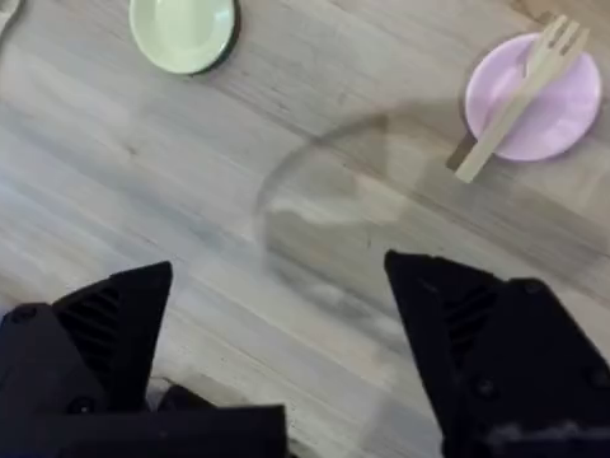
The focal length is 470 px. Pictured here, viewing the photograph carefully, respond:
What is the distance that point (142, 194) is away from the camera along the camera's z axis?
1.229 feet

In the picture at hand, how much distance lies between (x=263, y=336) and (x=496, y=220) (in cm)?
20.1

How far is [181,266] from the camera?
0.384 meters

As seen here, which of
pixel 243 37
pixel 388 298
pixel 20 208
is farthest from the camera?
pixel 20 208

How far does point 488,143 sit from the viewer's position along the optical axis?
31.5 cm

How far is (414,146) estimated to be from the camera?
1.097ft

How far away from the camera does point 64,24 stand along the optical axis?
35.1cm

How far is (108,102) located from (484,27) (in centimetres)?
28.0

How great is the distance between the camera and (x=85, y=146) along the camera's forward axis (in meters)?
0.372

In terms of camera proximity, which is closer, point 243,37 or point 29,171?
point 243,37

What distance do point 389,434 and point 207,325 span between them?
0.176 m

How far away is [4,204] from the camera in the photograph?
0.396 metres

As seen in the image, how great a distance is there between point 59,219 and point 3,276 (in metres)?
0.086

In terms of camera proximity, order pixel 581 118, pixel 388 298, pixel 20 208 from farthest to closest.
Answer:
pixel 20 208, pixel 388 298, pixel 581 118

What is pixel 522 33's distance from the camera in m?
0.307

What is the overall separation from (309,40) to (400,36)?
0.062m

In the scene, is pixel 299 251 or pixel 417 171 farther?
pixel 299 251

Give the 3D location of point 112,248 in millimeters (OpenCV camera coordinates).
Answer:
(-166, 17, 390)

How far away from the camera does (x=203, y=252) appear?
379 millimetres

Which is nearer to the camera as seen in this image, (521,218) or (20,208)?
(521,218)

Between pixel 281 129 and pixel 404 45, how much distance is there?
102 millimetres

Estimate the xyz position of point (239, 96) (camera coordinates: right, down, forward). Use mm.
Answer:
(-49, -100, 344)

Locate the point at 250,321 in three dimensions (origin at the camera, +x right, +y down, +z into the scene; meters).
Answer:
(-0.045, 0.077, 0.387)
